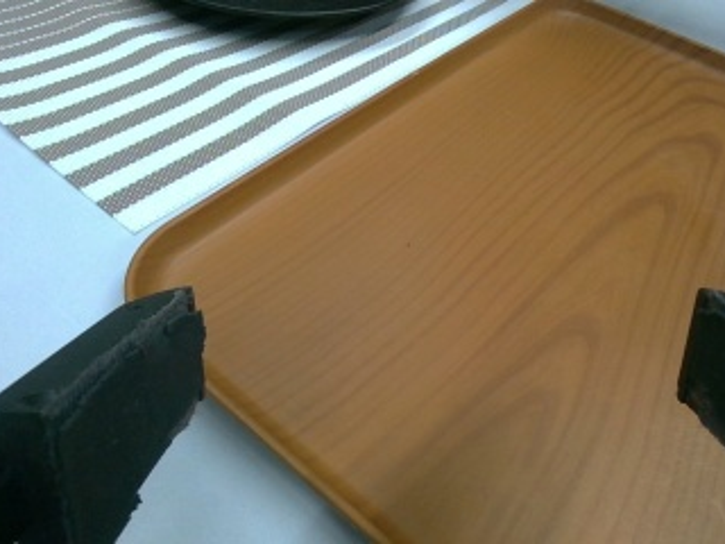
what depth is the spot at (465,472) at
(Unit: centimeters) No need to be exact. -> About 15 centimeters
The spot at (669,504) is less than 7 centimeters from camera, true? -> No
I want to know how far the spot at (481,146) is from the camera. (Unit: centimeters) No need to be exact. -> About 25 centimeters
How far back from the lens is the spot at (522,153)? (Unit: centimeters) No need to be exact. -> About 25 centimeters
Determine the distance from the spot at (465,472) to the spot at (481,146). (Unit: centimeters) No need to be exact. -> About 16 centimeters
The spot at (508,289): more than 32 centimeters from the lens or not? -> No
